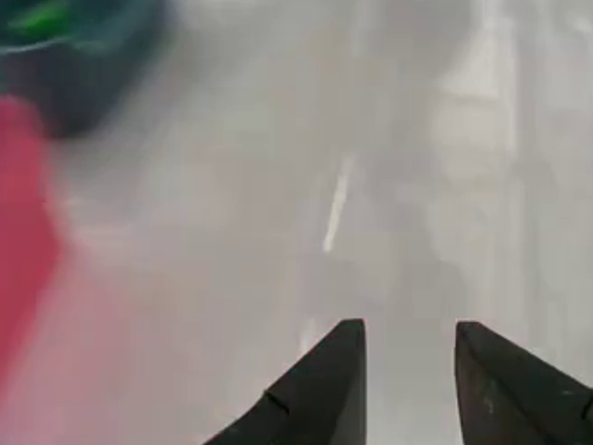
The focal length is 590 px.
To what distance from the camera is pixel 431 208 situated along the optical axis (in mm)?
276

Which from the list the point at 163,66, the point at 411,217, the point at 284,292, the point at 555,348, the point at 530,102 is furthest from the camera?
the point at 163,66

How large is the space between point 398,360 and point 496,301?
2.03 inches

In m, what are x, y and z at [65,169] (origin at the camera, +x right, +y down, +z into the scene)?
(-0.114, -0.026, 0.308)

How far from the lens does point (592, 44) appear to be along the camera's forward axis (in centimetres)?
35.2

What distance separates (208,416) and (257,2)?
280mm

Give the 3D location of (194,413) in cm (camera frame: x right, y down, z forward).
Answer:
(-3.7, 7.1, 22.1)

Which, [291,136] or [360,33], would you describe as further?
[360,33]

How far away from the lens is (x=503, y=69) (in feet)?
1.118

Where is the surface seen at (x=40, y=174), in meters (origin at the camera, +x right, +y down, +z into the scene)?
(-0.098, -0.018, 0.239)

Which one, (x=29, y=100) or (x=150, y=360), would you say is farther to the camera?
(x=29, y=100)

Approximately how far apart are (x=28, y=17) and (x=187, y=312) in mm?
237

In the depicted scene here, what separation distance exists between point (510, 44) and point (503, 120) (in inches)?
2.84

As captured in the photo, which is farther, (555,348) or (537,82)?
(537,82)

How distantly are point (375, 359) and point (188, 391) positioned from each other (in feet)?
0.239

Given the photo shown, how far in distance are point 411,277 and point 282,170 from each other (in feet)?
0.289

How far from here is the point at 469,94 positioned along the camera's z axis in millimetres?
328

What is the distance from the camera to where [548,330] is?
231 millimetres

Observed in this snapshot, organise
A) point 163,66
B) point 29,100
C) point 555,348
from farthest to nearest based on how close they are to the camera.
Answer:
point 163,66
point 29,100
point 555,348

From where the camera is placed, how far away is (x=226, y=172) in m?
0.300

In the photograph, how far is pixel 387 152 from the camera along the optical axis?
302mm

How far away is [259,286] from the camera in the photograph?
255 mm

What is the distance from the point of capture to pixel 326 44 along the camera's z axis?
1.194ft
